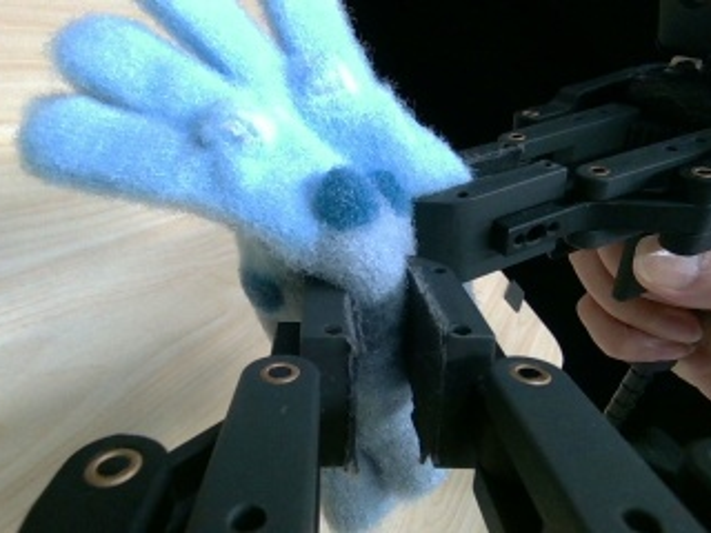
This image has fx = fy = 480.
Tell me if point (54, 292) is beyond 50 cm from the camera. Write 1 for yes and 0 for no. 0
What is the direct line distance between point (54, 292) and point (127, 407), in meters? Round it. Close to 0.06 m.
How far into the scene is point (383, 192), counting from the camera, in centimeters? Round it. 10 cm.
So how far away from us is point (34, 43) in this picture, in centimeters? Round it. Around 27 cm.
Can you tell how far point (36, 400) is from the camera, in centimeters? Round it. Depth: 17 cm.
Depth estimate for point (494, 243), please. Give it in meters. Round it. Approximately 0.12 m.
